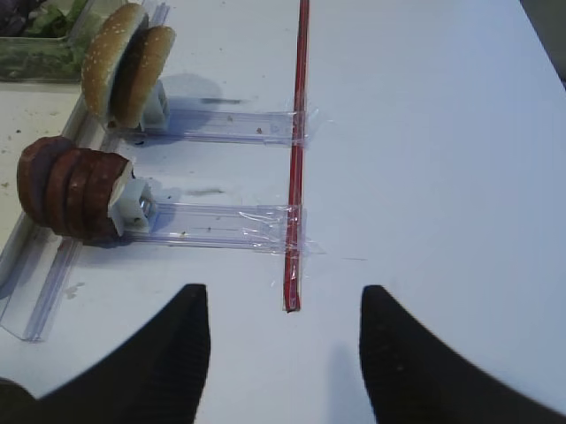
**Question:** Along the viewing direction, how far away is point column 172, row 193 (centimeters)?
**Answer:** 35.4 centimeters from the camera.

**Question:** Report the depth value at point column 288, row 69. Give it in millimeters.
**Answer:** I'd say 453 millimeters.

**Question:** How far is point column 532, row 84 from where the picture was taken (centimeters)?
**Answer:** Point column 532, row 84 sits about 44.3 centimeters away.

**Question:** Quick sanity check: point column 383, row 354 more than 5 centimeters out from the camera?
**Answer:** yep

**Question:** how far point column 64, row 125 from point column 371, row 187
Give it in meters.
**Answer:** About 0.281 meters apart.

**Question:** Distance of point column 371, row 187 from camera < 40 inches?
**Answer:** yep

